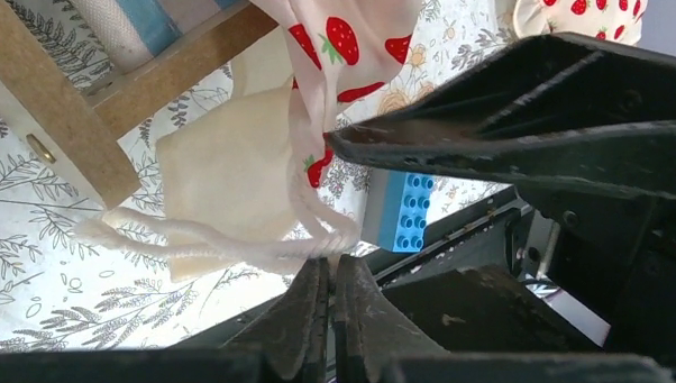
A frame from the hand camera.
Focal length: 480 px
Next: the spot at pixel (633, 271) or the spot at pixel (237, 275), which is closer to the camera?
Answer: The spot at pixel (633, 271)
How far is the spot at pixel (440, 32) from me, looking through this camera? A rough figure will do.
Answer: 0.42 m
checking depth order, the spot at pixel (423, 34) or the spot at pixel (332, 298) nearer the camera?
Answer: The spot at pixel (332, 298)
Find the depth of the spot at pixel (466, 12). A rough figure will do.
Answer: 0.44 m
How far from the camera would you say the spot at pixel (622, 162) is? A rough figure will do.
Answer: 0.11 m
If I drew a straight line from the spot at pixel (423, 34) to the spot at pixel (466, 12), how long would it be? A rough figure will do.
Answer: 0.06 m
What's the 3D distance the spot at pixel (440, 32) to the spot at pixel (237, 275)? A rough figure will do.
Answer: 0.27 m
